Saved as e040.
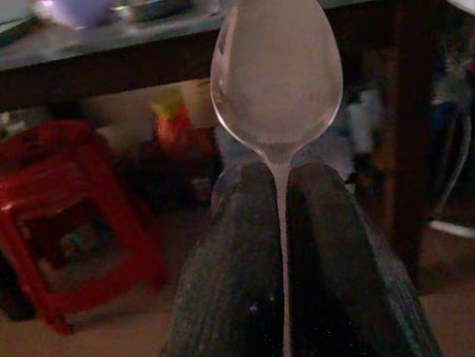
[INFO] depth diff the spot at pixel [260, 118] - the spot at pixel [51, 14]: -56.1 cm
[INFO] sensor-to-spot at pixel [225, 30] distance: 12.0 cm
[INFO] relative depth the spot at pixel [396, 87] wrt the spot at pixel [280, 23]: 50.7 cm
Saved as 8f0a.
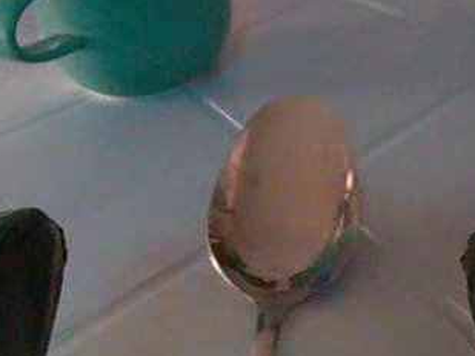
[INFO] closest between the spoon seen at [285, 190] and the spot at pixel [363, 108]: the spoon seen at [285, 190]
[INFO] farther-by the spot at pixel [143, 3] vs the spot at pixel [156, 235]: 3.7 cm
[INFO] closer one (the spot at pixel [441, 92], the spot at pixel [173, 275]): the spot at pixel [173, 275]
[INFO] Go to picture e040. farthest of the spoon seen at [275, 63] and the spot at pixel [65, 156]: the spot at pixel [65, 156]
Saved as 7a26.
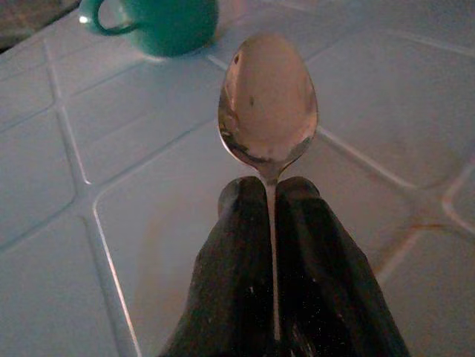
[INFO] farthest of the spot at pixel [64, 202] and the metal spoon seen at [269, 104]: the spot at pixel [64, 202]
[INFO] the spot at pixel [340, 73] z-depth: 17.8 cm
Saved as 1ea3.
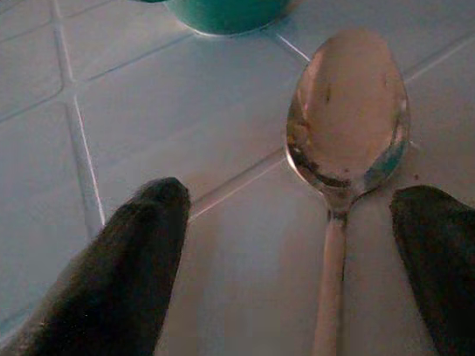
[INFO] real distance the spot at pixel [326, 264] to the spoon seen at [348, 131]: 4.6 cm
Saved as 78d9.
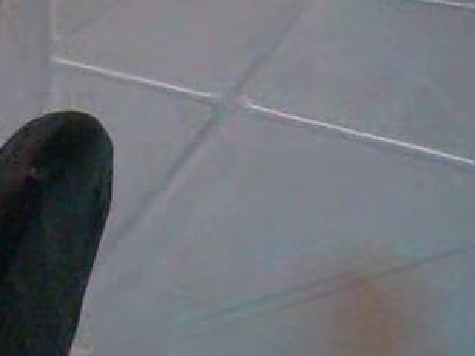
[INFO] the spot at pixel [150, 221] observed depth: 19.3 cm
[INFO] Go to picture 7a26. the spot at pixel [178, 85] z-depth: 19.9 cm
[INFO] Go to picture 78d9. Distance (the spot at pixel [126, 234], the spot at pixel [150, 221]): 0.8 cm
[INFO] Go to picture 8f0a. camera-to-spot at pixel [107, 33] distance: 22.1 cm
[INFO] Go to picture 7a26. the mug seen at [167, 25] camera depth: 20.6 cm
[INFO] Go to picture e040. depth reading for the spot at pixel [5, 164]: 92.2 cm
